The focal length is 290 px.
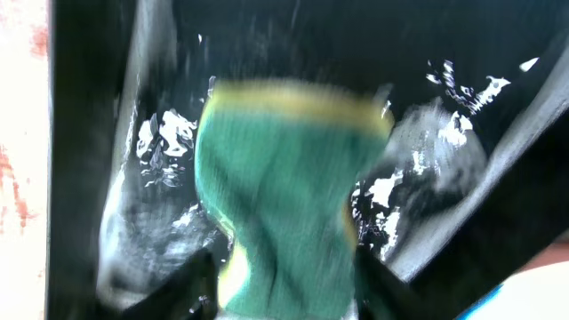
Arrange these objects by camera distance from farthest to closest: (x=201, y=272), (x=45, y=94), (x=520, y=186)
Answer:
(x=520, y=186) > (x=45, y=94) > (x=201, y=272)

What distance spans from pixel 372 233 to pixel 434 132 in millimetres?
62

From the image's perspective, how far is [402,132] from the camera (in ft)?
0.418

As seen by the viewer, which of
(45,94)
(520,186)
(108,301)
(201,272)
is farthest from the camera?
(108,301)

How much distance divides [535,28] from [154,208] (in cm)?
17.8

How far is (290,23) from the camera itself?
10.3cm

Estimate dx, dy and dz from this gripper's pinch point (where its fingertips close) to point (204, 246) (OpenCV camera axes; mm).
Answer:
(-42, 12, 57)

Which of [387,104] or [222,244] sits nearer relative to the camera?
[387,104]

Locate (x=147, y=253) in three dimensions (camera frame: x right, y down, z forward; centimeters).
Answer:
(-7.4, 5.0, 15.3)

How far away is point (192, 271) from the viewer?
0.075 metres

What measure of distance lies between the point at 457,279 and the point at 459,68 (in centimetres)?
10.8

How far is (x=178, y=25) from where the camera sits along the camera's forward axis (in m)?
0.101

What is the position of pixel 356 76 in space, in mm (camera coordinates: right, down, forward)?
(28, -34, 114)

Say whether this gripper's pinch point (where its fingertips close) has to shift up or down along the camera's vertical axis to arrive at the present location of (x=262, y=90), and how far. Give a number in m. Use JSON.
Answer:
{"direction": "up", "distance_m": 0.061}

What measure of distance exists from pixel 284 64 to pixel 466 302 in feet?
0.480

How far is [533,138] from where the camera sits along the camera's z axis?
0.131 metres

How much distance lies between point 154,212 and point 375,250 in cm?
12.0

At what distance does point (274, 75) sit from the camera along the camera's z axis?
111 mm

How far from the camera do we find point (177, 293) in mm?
64

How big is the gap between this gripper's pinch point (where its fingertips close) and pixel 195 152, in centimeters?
6.0

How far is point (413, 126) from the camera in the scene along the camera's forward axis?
0.127m

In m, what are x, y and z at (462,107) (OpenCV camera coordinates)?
(0.077, -0.023, 0.124)

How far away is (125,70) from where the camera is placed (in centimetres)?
10.7

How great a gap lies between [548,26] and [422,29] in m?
0.050

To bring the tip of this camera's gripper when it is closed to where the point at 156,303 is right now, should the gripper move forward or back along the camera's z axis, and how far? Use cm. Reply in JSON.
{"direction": "back", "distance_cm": 3.5}

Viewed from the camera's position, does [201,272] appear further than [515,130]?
No

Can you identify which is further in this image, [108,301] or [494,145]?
[108,301]
